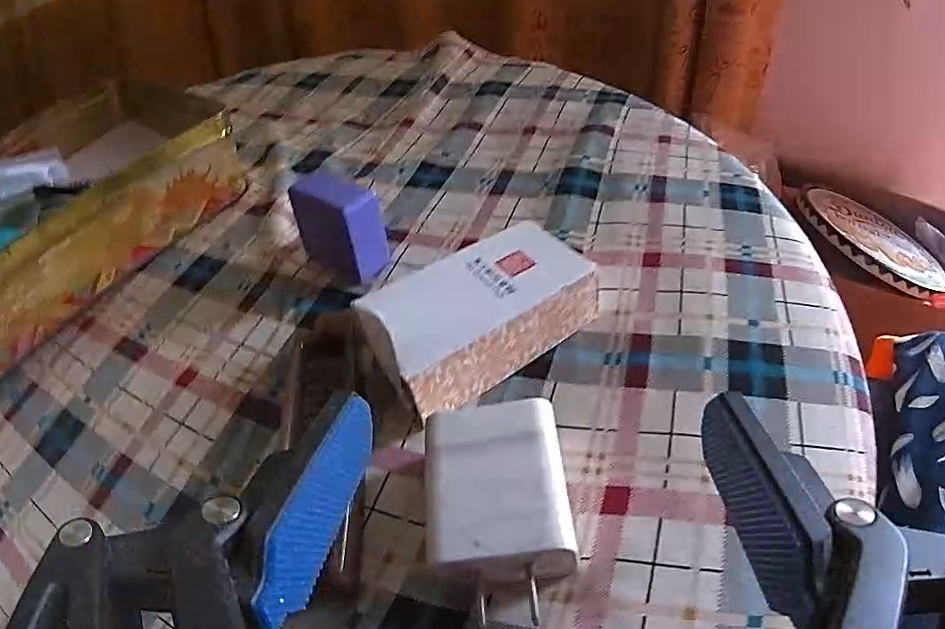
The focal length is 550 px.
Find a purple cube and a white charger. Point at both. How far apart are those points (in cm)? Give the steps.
Purple cube: at (337, 213), depth ≈ 20.4 cm
White charger: at (500, 515), depth ≈ 12.3 cm
Offset in the image plane ≈ 10.5 cm
Depth offset = 20.4 - 12.3 = 8.1 cm
Straight-line distance = √(offset in the image plane² + depth offset²) = √(10.5² + 8.1²) = 13.3 cm
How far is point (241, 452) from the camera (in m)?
0.157
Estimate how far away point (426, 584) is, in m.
0.125
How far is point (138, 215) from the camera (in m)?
0.220
